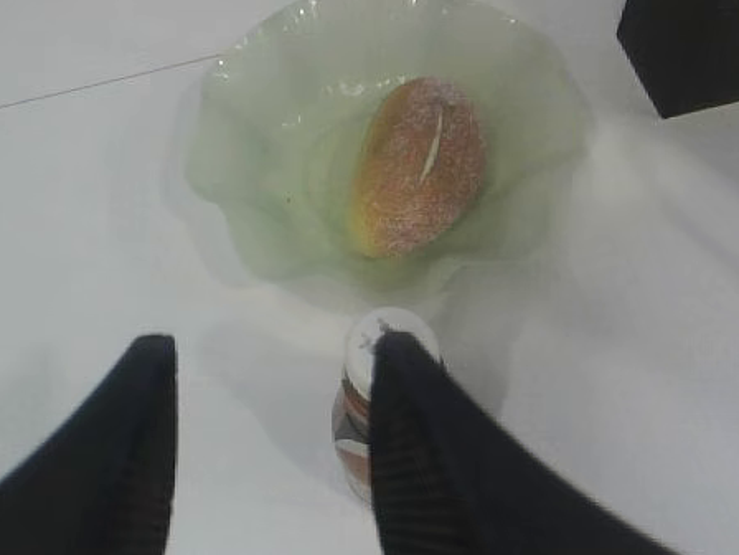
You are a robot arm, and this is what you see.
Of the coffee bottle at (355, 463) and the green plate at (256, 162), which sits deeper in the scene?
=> Farther: the green plate
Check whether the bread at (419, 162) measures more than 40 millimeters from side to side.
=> yes
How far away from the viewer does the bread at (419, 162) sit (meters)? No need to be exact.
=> Approximately 0.43 meters.
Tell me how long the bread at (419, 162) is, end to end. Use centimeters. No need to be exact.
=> I'd guess 10 centimeters.
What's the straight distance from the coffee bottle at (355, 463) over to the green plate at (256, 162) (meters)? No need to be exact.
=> Estimated: 0.21 meters.
